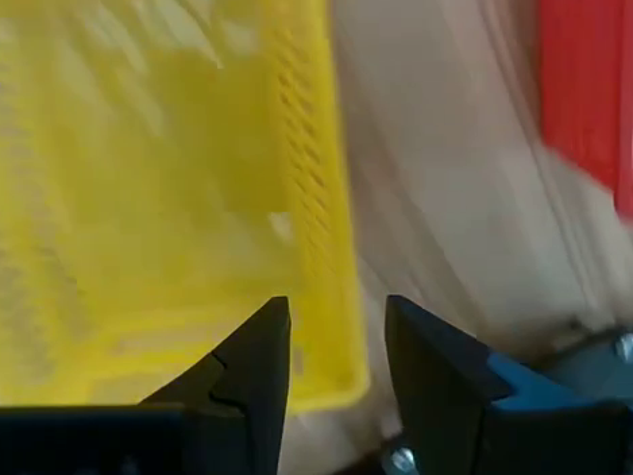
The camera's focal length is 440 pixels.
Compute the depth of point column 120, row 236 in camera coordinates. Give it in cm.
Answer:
About 16.8 cm
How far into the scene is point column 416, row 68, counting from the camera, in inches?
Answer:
About 6.4 in
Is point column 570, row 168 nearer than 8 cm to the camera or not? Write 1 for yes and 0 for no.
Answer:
0
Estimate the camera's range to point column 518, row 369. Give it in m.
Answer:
About 0.070 m
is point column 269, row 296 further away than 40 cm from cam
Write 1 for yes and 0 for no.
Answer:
0
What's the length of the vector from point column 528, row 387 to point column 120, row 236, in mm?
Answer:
About 151 mm
